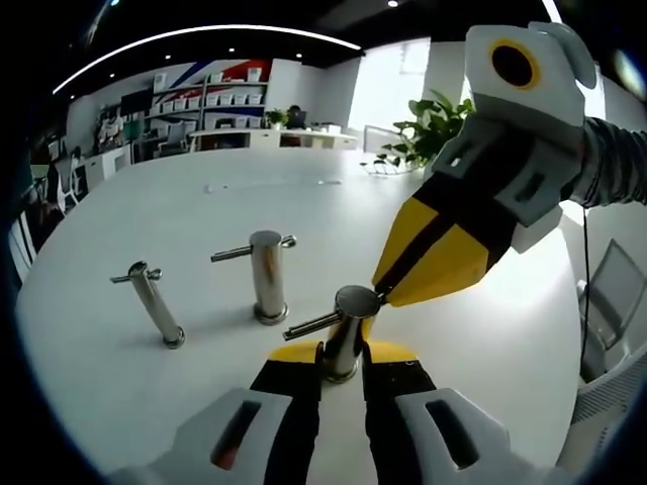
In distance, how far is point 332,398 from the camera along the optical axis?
10.6 cm

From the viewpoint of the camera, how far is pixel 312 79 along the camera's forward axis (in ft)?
13.76

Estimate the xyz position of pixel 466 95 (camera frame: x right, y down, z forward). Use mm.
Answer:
(1551, -1834, 1741)

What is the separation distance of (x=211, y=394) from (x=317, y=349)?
7.6 cm

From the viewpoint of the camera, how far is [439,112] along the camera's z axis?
57.6 cm

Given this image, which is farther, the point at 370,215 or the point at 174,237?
the point at 370,215

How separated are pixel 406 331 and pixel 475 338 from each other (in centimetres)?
7.2

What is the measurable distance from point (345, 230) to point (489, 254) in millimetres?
220

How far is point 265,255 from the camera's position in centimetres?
11.6

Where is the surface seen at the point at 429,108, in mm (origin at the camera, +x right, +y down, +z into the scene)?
(312, -474, 571)

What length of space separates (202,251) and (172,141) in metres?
5.15

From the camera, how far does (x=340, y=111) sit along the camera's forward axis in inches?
158.13

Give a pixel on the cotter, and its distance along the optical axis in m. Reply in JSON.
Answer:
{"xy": [308, 325], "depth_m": 0.081}

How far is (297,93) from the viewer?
422.4 cm

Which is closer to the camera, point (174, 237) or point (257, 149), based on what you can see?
point (174, 237)

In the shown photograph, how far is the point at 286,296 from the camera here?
172 mm

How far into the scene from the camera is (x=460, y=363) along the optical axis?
0.435 feet

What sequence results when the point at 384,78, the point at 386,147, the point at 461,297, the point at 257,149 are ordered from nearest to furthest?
1. the point at 461,297
2. the point at 386,147
3. the point at 257,149
4. the point at 384,78
